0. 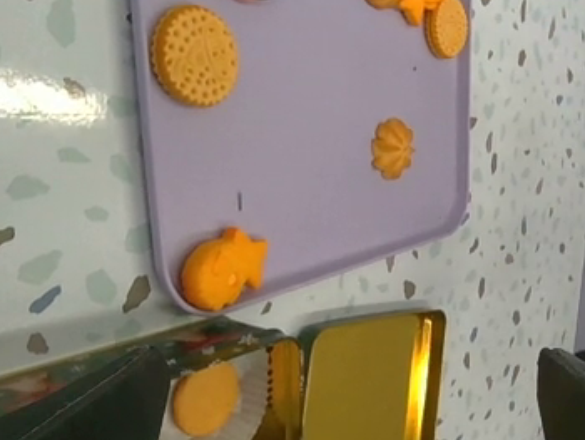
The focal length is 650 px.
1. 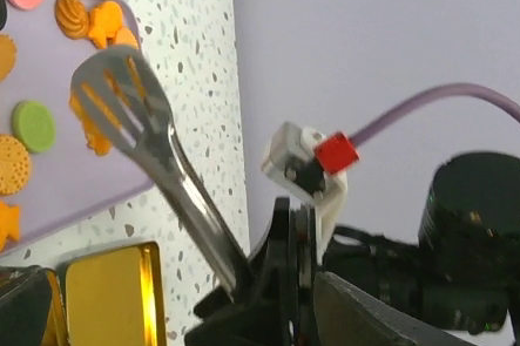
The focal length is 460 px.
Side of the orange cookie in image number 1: left.
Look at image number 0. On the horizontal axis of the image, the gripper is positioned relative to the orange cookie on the right.
